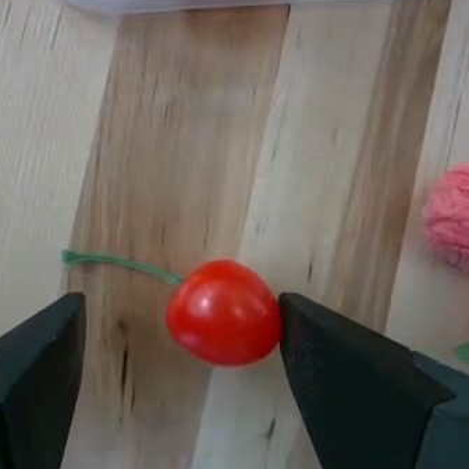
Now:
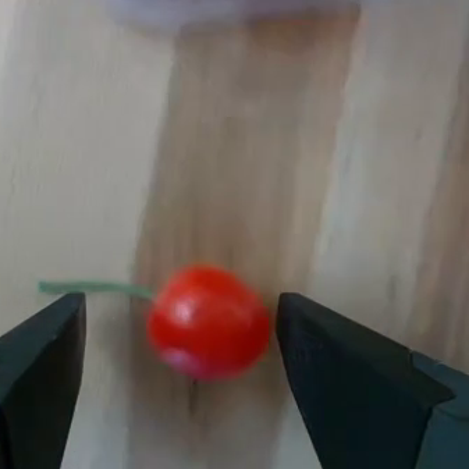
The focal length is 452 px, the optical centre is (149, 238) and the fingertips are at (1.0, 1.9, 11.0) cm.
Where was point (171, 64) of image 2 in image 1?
[113, 50]
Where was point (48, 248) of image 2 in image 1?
out of view
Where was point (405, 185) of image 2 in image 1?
[325, 178]
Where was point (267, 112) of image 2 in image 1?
[202, 104]
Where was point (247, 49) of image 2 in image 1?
[184, 40]
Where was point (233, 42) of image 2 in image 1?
[172, 32]
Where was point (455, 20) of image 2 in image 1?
[374, 25]
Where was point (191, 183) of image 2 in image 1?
[127, 168]
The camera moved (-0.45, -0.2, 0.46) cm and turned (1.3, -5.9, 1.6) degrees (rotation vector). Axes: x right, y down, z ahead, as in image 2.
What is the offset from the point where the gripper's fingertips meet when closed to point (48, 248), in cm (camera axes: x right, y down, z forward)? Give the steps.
Same point in image 1: out of view, so can't triangulate
Estimated depth ~ 11.4 cm
Right of the camera = (x - centre x) * depth / focal length = (48 - 149) * 11.4 / 452 = -2.5 cm
Down from the camera = (y - centre y) * depth / focal length = (248 - 238) * 11.4 / 452 = 0.3 cm
From the fingertips = (right, down, depth) - fingertips = (-2.5, 0.3, 11.4) - (1.0, 1.9, 11.0) = (-3.5, -1.6, 0.4) cm
Between the fingers? maybe
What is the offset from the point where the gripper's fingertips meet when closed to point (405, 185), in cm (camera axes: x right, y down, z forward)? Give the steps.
Same point in image 1: (325, 178)
Lens distortion: small, but the shift is too small to rely on once the turn is undone
Estimated depth ~ 10.9 cm
Right of the camera = (x - centre x) * depth / focal length = (405 - 149) * 10.9 / 452 = 6.2 cm
Down from the camera = (y - centre y) * depth / focal length = (185 - 238) * 10.9 / 452 = -1.3 cm
From the fingertips = (right, down, depth) - fingertips = (6.2, -1.3, 10.9) - (1.0, 1.9, 11.0) = (5.2, -3.2, -0.1) cm
Between the fingers? no
